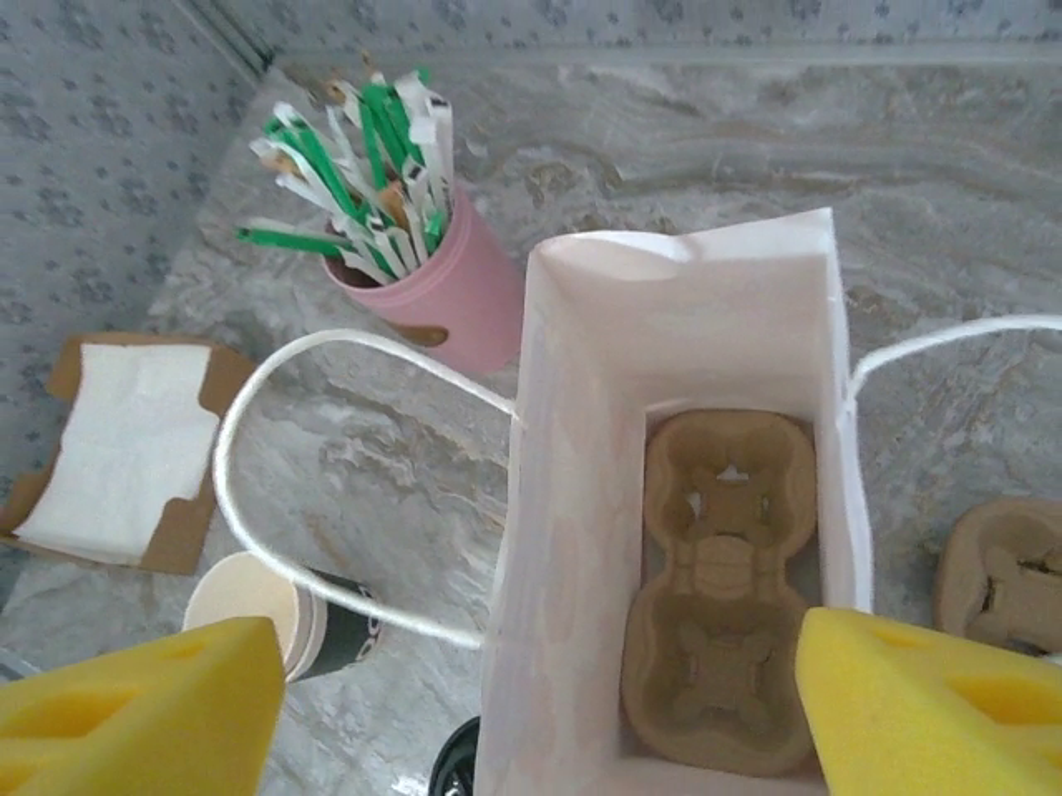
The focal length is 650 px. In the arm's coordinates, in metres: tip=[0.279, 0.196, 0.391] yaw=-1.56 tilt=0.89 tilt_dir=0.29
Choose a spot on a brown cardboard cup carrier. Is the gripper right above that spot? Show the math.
Brown cardboard cup carrier: at (722, 614)
Spot straight below the gripper: (723, 660)
Error right in the picture ≈ 0.003 m
Error up in the picture ≈ 0.026 m
Picture right, in the arm's axes = (cos(yaw), sin(yaw)) = (cos(-1.56), sin(-1.56)) = (0.011, -1.000)
Picture up, in the arm's axes = (-sin(yaw), cos(yaw)) = (1.000, 0.011)
Move = error right × picture right + error up × picture up = 0.003 × (0.011, -1.000) + 0.026 × (1.000, 0.011) = (0.026, -0.003) m
Target = tip + move = (0.279, 0.196) + (0.026, -0.003) = (0.305, 0.193) m
Length of the move = √(0.026² + (-0.003)²) = 0.026 m
Lined up (within 0.02 m)? 0.026 ≥ 0.02, so no
